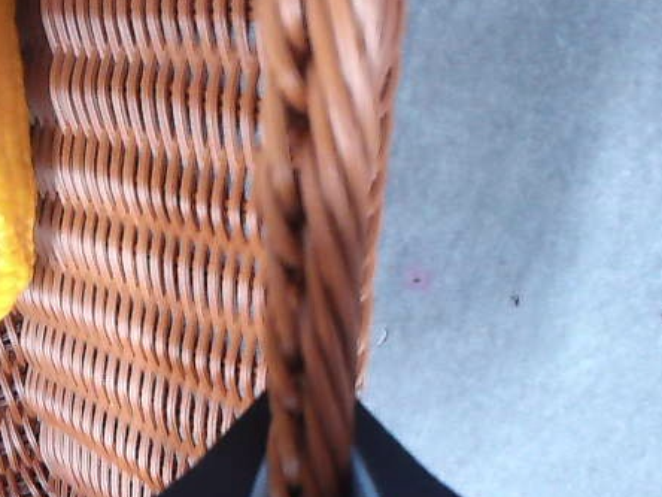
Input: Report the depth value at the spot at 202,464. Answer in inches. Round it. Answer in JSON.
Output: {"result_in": 4}
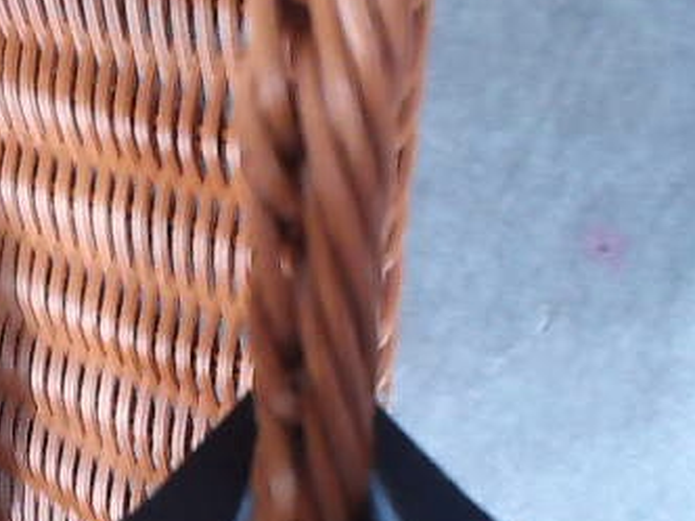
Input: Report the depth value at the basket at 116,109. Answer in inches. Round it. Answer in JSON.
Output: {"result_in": 7}
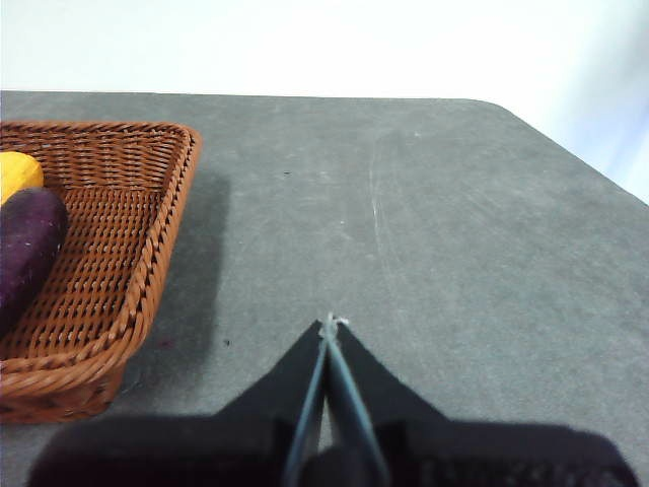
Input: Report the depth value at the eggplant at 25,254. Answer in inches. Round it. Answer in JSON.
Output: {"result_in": 11}
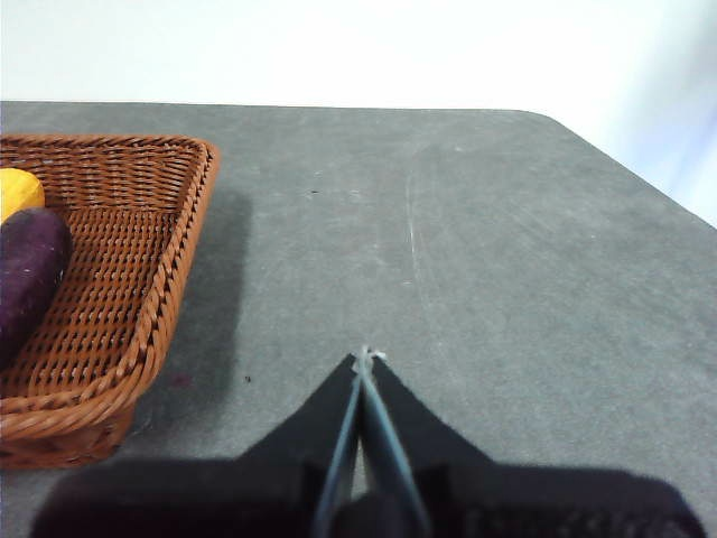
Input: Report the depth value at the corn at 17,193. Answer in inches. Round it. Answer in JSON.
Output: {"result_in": 13}
